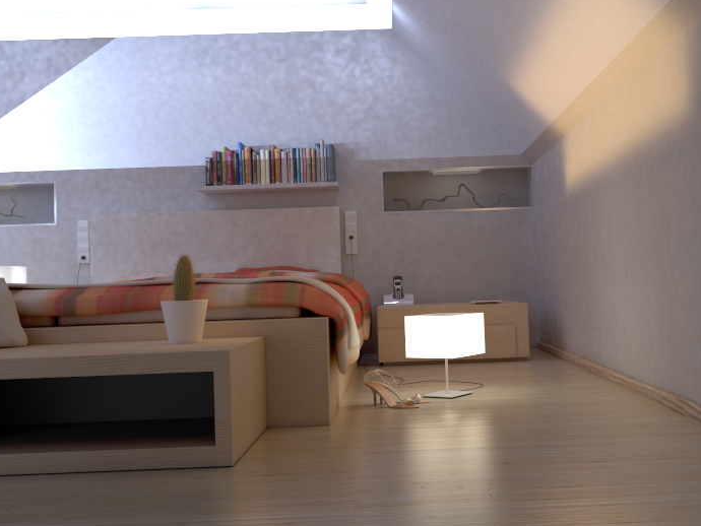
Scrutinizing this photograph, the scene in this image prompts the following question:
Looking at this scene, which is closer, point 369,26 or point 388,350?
point 388,350

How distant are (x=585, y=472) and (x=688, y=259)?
1039 mm

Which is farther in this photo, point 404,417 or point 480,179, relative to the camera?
point 480,179

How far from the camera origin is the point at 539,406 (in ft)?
10.7

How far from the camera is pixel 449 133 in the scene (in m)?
6.07

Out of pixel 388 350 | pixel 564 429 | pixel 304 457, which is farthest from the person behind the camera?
pixel 388 350

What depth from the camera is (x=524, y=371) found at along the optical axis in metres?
4.52

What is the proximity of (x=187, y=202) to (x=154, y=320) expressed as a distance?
3.03 metres

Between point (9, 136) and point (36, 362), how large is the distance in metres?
4.20

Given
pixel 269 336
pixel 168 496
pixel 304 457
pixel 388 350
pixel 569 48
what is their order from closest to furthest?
pixel 168 496
pixel 304 457
pixel 269 336
pixel 569 48
pixel 388 350

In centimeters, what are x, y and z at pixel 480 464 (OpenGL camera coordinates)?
(33, -51, -228)

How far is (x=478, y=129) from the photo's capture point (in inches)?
239

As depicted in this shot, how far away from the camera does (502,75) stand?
4863 mm

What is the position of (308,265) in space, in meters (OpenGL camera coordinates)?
(-0.28, -0.02, -5.99)

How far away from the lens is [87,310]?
125 inches

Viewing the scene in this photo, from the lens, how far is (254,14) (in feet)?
20.2

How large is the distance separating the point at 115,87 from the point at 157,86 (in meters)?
0.29

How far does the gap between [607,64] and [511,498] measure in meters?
2.18

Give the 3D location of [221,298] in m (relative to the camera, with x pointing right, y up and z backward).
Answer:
(-0.44, -0.12, -3.16)

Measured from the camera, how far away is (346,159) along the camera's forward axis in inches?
240

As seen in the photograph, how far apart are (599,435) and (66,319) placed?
6.07ft

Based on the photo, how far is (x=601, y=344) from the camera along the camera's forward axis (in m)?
4.14

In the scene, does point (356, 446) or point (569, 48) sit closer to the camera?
point (356, 446)
